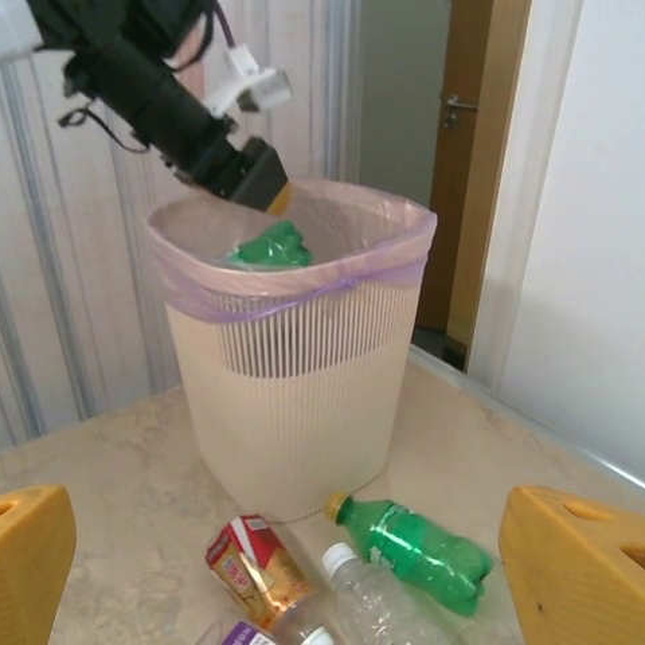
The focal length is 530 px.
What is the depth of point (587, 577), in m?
0.07
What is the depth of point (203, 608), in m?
0.48
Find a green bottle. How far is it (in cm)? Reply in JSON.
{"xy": [445, 565], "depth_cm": 46.6}
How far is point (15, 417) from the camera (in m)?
0.74
